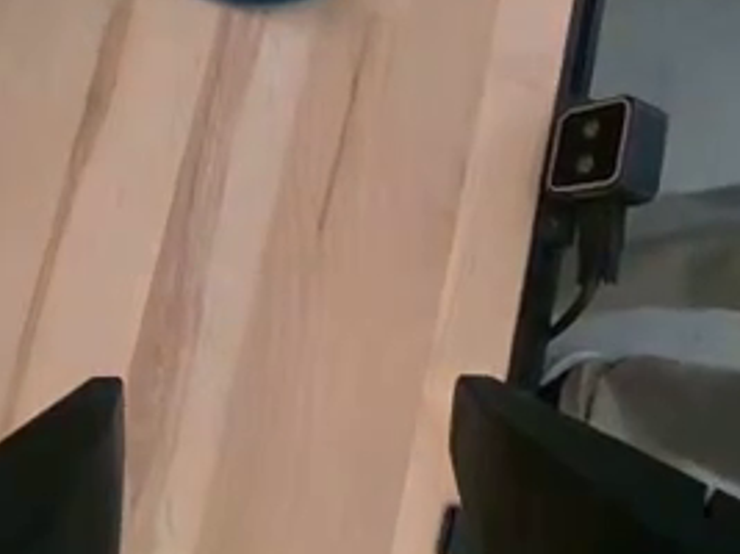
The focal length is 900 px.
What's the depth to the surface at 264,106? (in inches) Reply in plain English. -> Measured from the camera, the surface at 264,106 is 16.0 inches away.
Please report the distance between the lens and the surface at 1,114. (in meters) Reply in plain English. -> The distance from the camera to the surface at 1,114 is 0.349 meters.
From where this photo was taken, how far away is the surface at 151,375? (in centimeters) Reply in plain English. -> The range from the camera to the surface at 151,375 is 37.3 centimeters.
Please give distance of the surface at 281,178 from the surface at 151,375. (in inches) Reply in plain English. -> As the crow flies, the surface at 281,178 to the surface at 151,375 is 4.2 inches.
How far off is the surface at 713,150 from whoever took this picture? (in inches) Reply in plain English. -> In camera coordinates, the surface at 713,150 has a depth of 68.7 inches.
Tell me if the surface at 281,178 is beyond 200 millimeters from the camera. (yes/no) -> yes
